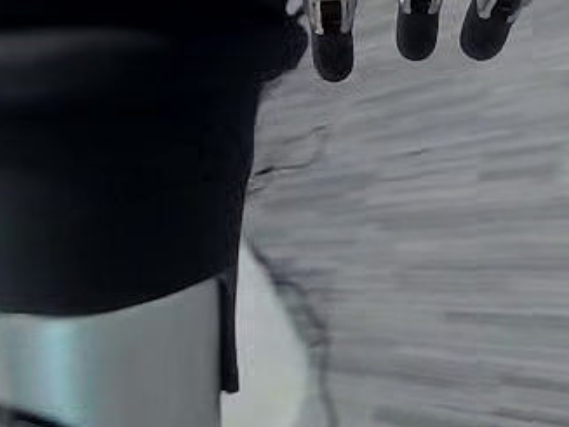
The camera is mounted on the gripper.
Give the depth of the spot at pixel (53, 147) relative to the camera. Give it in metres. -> The camera is 0.050 m from the spot at pixel (53, 147).
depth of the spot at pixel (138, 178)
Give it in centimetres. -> That's 5.4 cm.
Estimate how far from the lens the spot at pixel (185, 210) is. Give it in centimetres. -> Around 5.7 cm.
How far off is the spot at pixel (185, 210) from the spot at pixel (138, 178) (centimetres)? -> Straight line: 0.6 cm.
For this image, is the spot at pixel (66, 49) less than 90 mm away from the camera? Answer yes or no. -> yes
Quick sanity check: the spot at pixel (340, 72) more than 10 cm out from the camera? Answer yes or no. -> yes
